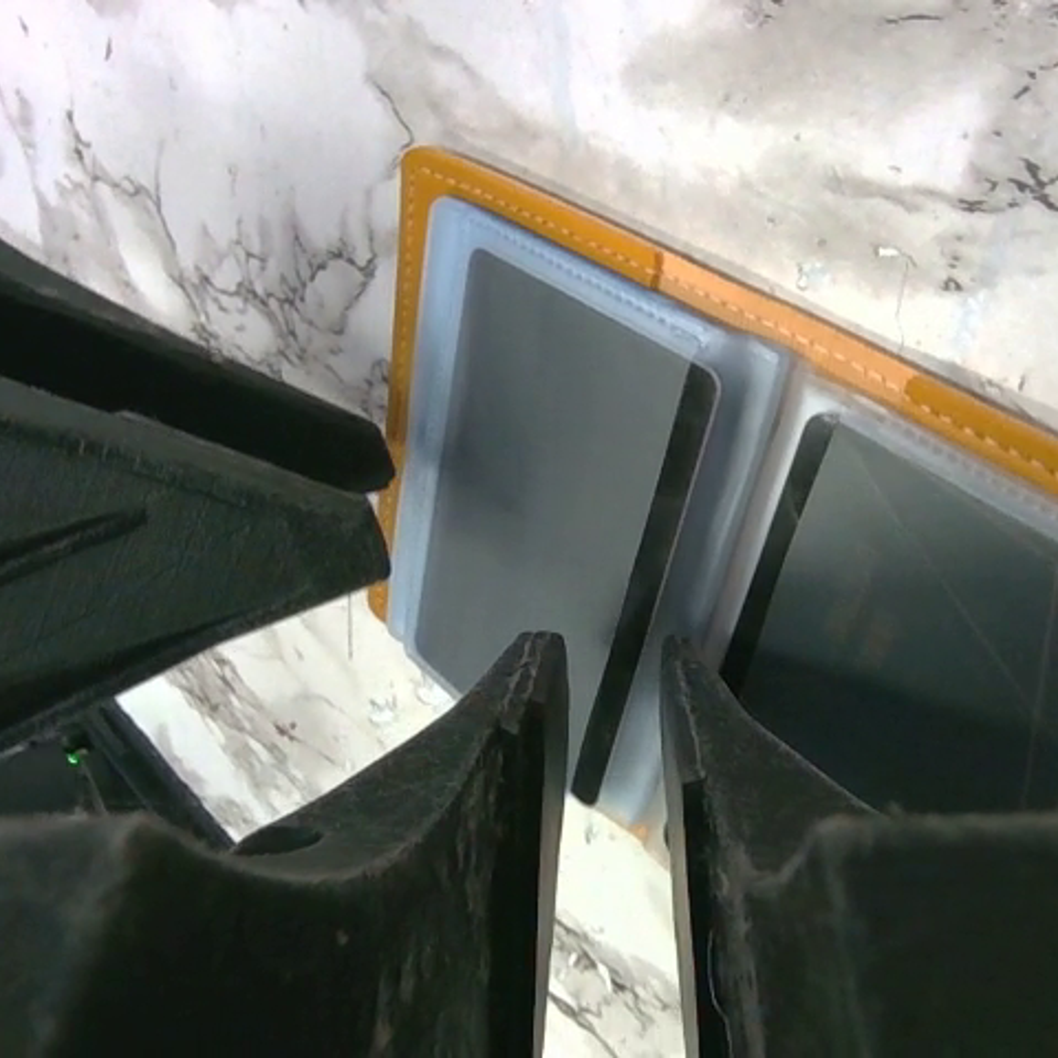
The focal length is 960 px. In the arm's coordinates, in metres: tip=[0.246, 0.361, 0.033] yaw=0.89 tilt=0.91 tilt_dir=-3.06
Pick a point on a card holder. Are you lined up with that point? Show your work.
Card holder: pixel (999, 627)
Where the gripper would land if lowered straight down: (649, 639)
Gap right in the picture ≈ 0.055 m
Gap up in the picture ≈ 0.015 m
Picture right, in the arm's axes = (cos(yaw), sin(yaw)) = (cos(0.89), sin(0.89)) = (0.629, 0.777)
Picture up, in the arm's axes = (-sin(yaw), cos(yaw)) = (-0.777, 0.629)
Move = gap right × picture right + gap up × picture up = 0.055 × (0.629, 0.777) + 0.015 × (-0.777, 0.629) = (0.023, 0.052) m
Target = tip + move = (0.246, 0.361) + (0.023, 0.052) = (0.269, 0.413) m
Distance to move = √(0.023² + 0.052²) = 0.057 m
Lined up (within 0.02 m)? 0.057 ≥ 0.02, so no
